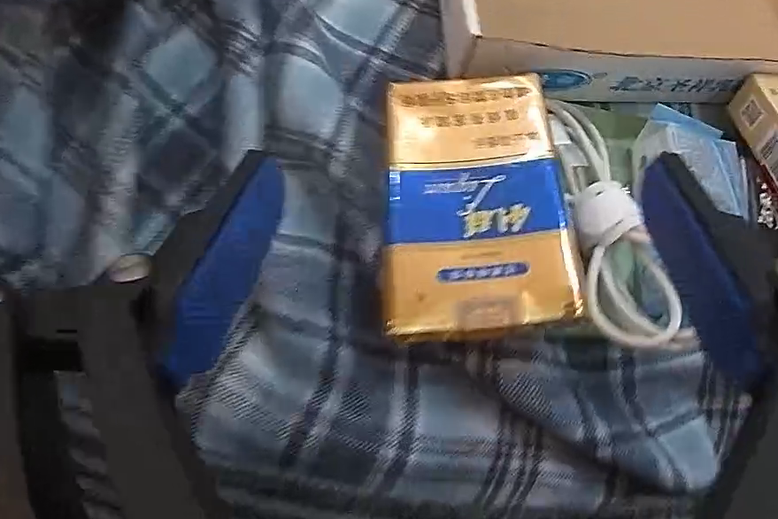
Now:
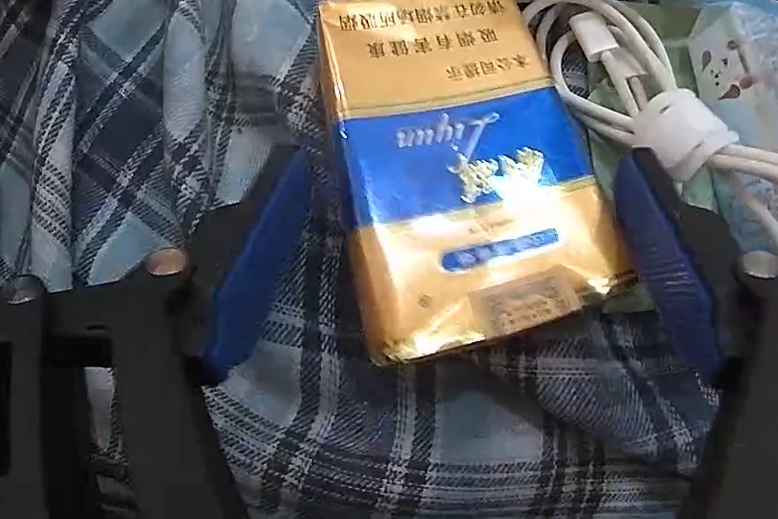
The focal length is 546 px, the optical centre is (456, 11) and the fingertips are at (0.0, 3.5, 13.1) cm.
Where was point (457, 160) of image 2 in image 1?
[466, 207]
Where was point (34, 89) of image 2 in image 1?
[90, 110]
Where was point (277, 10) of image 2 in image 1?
[316, 79]
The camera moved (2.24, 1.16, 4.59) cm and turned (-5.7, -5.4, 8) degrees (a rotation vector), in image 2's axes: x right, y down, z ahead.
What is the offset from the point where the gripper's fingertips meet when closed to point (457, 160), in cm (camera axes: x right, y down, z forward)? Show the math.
Same point in image 1: (466, 207)
Lens distortion: small
Corrected for the turn = (466, 207) rotated by (5.7, 5.4, -8) degrees = (539, 142)
Parallax in x = 539 − 457 = 82 px
Pixels from centre = 539 − 456 = 83 px
Depth = (focal length × move right − pixels from centre × move ahead) ÷ parallax = (546 × 2.24 − 83 × 4.59) ÷ 82 = (1223.04 − 380.97) ÷ 82 = 842.07 ÷ 82 = 10.3 cm
Right of the camera = (x − centre x) × depth ÷ focal length = (457 − 456) × 10.3 ÷ 546 = 0.0 cm
Down from the camera = (y − centre y) × depth ÷ focal length = (160 − 11) × 10.3 ÷ 546 = 2.8 cm
Offset = (right, down, depth) − fingertips = (0.0, 2.8, 10.3) − (0.0, 3.5, 13.1) = (0.0, -0.7, -2.8) cm
Between the fingers? maybe
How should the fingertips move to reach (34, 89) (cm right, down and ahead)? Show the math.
Same point in image 1: (90, 110)
Lens distortion: too large to triangulate
Estimated depth ≈ 13.9 cm
Right of the camera ≈ -14.0 cm
Down from the camera ≈ 2.6 cm
Offset = (right, down, depth) − fingertips = (-14.0, 2.6, 13.9) − (0.0, 3.5, 13.1) = (-14.0, -0.9, 0.8) cm
Between the fingers? no
